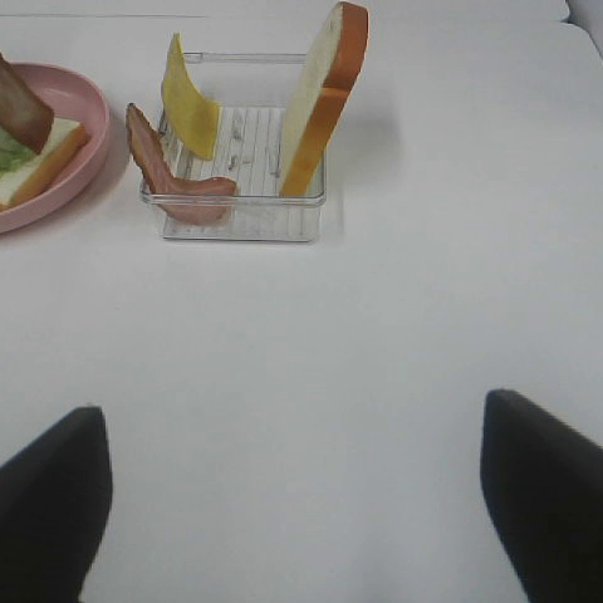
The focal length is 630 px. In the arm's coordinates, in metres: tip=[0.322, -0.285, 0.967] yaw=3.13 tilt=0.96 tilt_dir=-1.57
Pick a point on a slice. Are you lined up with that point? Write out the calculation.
Slice: pixel (334, 57)
Spot straight below the gripper: below the image
Offset right in the image ≈ 0.035 m
Offset up in the image ≈ 0.316 m
Image right, in the arm's axes = (cos(yaw), sin(yaw)) = (cos(3.13), sin(3.13)) = (-1.000, 0.012)
Image up, in the arm's axes = (-sin(yaw), cos(yaw)) = (-0.012, -1.000)
Move = offset right × image right + offset up × image up = 0.035 × (-1.000, 0.012) + 0.316 × (-0.012, -1.000) = (-0.039, -0.316) m
Target = tip + move = (0.322, -0.285) + (-0.039, -0.316) = (0.283, -0.601) m
Distance to move = √((-0.039)² + (-0.316)²) = 0.318 m
Lined up (within 0.02 m)? 0.318 ≥ 0.02, so no
